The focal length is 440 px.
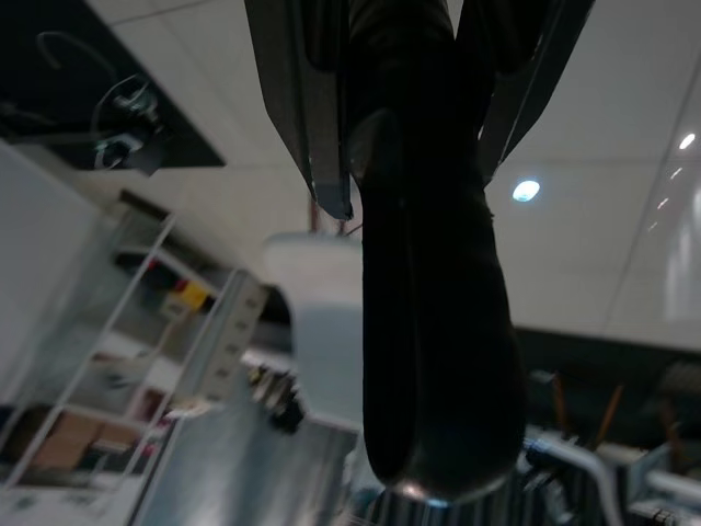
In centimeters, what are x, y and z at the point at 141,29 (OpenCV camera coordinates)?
(-42.5, -48.4, 88.5)

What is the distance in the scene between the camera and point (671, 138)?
0.787 meters

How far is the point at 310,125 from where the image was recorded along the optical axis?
68 millimetres

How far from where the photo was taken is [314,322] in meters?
1.089

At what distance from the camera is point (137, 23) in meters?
0.877

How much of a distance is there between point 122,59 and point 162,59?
0.339 ft

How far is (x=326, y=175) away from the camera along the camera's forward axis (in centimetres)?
8.1

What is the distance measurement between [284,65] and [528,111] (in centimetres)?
4.0

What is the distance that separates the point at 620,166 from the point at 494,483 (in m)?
0.971

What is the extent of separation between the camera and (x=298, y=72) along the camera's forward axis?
0.061 meters

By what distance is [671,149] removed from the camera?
80.3cm

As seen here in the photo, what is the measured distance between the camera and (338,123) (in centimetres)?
6.8

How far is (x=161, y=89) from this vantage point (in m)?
1.001

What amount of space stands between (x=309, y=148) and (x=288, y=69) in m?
0.014

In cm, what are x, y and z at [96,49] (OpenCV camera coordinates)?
(-55.4, -47.5, 95.0)

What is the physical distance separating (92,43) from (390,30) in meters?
1.125

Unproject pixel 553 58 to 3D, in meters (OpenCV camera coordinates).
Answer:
(0.030, -0.031, 0.064)

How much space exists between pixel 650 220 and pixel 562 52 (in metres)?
1.062
